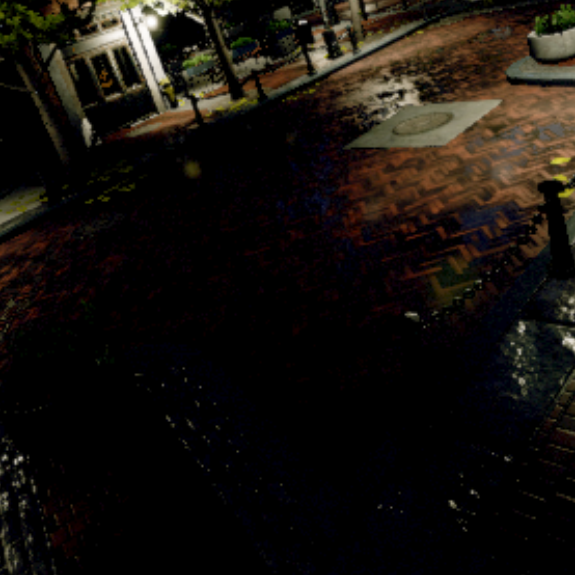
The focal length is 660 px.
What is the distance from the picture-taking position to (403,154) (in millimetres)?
9793

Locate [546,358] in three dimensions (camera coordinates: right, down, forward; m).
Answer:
(1.81, 0.45, 4.67)

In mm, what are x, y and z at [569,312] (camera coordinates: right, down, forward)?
(2137, 150, 5002)

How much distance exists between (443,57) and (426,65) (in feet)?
2.07

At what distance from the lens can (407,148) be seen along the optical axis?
32.8ft

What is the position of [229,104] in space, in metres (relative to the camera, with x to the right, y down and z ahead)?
(-1.54, -4.98, 17.28)

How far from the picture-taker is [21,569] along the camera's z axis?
4.69 m

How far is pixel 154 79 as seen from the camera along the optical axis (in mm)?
19285

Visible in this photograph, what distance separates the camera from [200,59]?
19.9 metres

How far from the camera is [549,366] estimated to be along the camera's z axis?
4.59 m

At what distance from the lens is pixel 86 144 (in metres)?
17.5

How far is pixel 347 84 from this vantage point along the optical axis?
51.7 ft

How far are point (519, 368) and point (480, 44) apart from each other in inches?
499

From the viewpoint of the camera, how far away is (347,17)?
29607 mm
